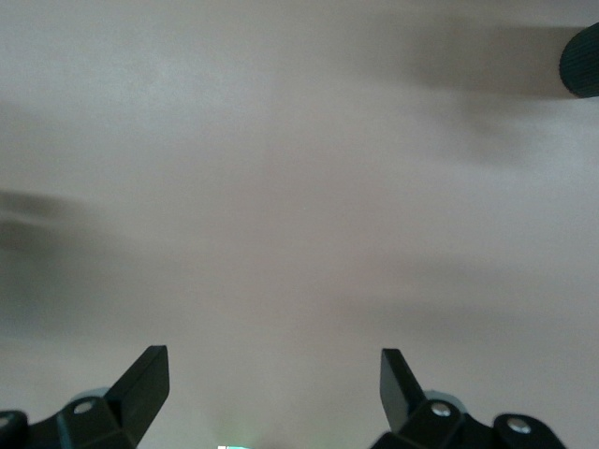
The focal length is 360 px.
What's the z-distance of point [106, 265] from the camera? -> Roughly 0.594 meters
Depth reading at point [271, 63]? -> Roughly 0.525 meters
what depth is point [547, 267] at -> Roughly 0.573 meters
I want to know how far point [547, 267] is from point [271, 63]. -> Roughly 0.535 meters
Can you tell how far point [482, 206] is from the camera? -> Roughly 0.557 meters
Give me the depth of point [53, 232]. -> Roughly 0.585 meters
